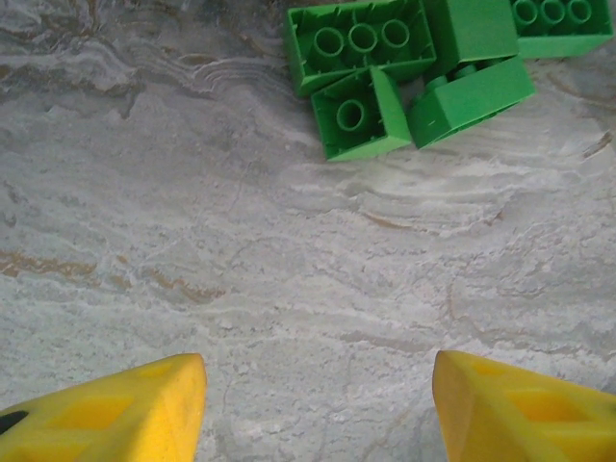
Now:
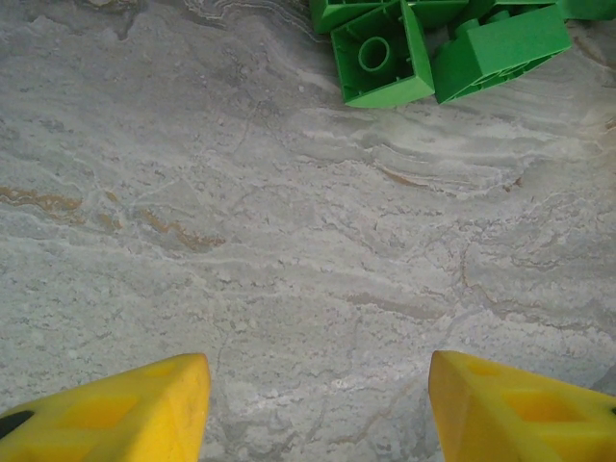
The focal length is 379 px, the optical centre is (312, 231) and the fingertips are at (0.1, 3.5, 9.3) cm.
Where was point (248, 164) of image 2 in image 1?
[243, 220]
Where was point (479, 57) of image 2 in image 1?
[447, 111]
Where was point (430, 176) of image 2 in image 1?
[413, 217]
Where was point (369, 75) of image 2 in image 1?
[347, 134]
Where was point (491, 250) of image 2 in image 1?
[476, 283]
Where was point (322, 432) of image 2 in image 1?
out of view
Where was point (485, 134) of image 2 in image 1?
[464, 173]
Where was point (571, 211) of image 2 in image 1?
[553, 239]
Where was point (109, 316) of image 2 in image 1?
[125, 366]
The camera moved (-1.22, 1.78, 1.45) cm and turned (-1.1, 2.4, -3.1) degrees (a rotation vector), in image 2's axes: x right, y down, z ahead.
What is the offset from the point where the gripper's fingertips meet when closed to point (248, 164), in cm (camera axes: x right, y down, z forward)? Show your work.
In image 1: (243, 220)
Lens distortion: small
Without the rotation = (243, 220) rotated by (1.1, -2.4, 3.1) degrees = (227, 208)
Shift in y = 208 − 164 = 44 px
Pixels from centre = 208 − 231 = -23 px
Depth = (focal length × move down − pixels from centre × move ahead) / shift = (379 × 1.78 − (-23) × 1.45) / 44 = (674.62 − (-33.35)) / 44 = 707.97 / 44 = 16.1 cm
Right of the camera = (x − centre x) × depth / focal length = (248 − 312) × 16.1 / 379 = -2.7 cm
Down from the camera = (y − centre y) × depth / focal length = (164 − 231) × 16.1 / 379 = -2.8 cm
From the fingertips = (right, down, depth) − fingertips = (-2.7, -2.8, 16.1) − (0.1, 3.5, 9.3) = (-2.8, -6.3, 6.8) cm
Between the fingers? no
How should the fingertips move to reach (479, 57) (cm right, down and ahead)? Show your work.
In image 1: (447, 111)
Lens distortion: small
Without the rotation = (447, 111) rotated by (1.1, -2.4, 3.1) degrees = (437, 112)
Shift in y = 112 − 57 = 55 px
Pixels from centre = 112 − 231 = -119 px
Depth = (focal length × move down − pixels from centre × move ahead) / shift = (379 × 1.78 − (-119) × 1.45) / 55 = (674.62 − (-172.55)) / 55 = 847.17 / 55 = 15.4 cm
Right of the camera ≈ 6.9 cm
Down from the camera ≈ -7.2 cm
From the fingertips = (right, down, depth) − fingertips = (6.9, -7.2, 15.4) − (0.1, 3.5, 9.3) = (6.8, -10.7, 6.1) cm
Between the fingers? no
